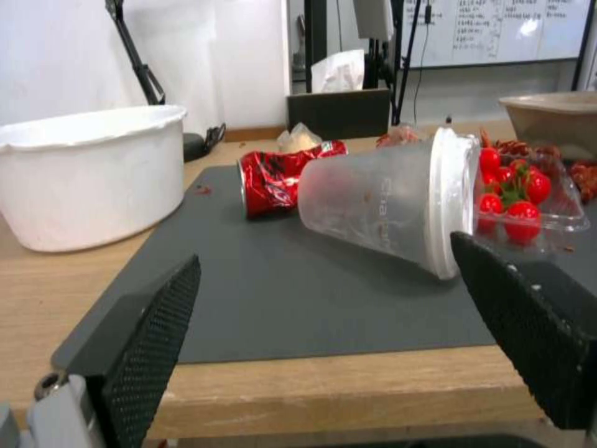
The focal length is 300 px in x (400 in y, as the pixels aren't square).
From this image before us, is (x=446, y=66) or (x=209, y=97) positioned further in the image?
(x=446, y=66)

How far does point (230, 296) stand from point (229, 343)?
44 mm

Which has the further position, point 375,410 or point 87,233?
point 87,233

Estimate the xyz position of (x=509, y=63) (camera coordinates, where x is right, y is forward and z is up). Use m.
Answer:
(1.681, 2.355, 0.968)

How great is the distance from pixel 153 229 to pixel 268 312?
0.202 metres

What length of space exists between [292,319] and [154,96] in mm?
540

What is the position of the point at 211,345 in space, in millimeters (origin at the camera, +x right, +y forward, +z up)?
(-55, 193, -57)

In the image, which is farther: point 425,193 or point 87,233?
point 87,233

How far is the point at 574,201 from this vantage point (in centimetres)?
25.8

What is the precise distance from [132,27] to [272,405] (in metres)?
0.764

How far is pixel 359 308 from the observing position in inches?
8.26

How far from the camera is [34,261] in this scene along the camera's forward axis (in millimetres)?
310

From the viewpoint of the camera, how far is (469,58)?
7.639 feet

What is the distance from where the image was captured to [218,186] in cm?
44.8

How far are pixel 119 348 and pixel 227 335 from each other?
13.3 centimetres

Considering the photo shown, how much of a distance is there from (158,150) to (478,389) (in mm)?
329

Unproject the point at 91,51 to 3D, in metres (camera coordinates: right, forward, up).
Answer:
(-0.478, 0.693, 0.305)

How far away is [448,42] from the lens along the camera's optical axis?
2287mm

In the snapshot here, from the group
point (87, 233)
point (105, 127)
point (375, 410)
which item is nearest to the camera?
point (375, 410)

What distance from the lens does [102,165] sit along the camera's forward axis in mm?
289

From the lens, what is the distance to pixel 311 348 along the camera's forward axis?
184 millimetres

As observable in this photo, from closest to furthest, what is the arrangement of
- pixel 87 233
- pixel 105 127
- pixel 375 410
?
pixel 375 410
pixel 87 233
pixel 105 127

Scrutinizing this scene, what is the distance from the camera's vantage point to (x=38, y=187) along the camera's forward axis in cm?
27.8
